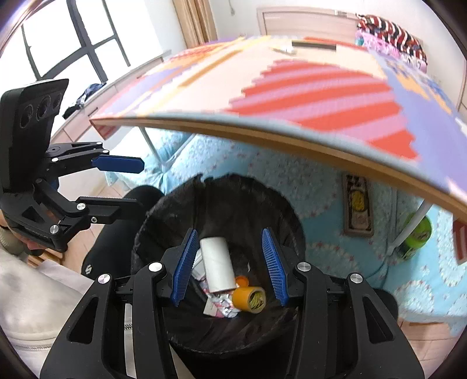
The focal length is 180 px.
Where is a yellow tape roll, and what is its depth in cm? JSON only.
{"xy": [248, 299], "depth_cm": 25.2}
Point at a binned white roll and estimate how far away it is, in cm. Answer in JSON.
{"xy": [214, 249], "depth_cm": 32.7}
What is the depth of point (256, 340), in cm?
13.6
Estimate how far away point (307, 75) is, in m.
0.176
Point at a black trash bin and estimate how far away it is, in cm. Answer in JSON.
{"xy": [231, 207], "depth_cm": 26.4}
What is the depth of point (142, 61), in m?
1.281
